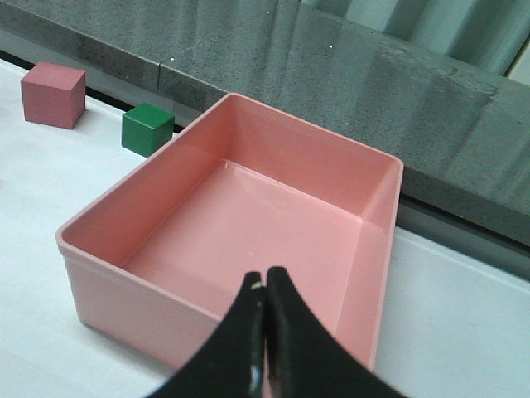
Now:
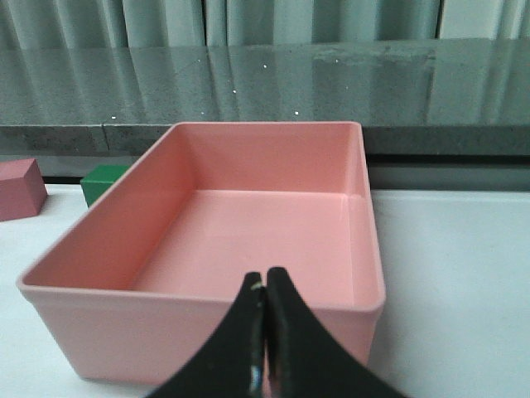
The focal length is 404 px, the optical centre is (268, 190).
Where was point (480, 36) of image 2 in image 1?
out of view
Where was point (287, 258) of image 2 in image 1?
[290, 266]
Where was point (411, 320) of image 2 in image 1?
[379, 369]
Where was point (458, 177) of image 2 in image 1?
[470, 242]
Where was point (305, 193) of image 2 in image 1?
[325, 202]
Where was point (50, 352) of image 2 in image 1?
[58, 283]
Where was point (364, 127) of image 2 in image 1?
[405, 167]
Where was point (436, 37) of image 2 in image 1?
[505, 75]
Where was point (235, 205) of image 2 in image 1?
[257, 190]
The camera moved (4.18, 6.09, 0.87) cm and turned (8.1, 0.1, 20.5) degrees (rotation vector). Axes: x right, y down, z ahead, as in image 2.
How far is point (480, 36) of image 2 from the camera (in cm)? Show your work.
In image 1: out of view, so can't triangulate
Estimated depth ≈ 89.7 cm
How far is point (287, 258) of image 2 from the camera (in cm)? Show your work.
In image 1: (290, 266)
Lens distortion: small
With the camera's turn undone = (290, 266) rotated by (-8.1, -0.1, -20.5) degrees = (327, 313)
Shift in y = 313 − 258 = 55 px
Pixels from centre = 313 − 190 = 123 px
Depth = (focal length × move down − pixels from centre × move ahead) ÷ shift = (404 × 6.09 − 123 × 0.87) ÷ 55 = (2460.36 − 107.01) ÷ 55 = 2353.35 ÷ 55 = 42.8 cm
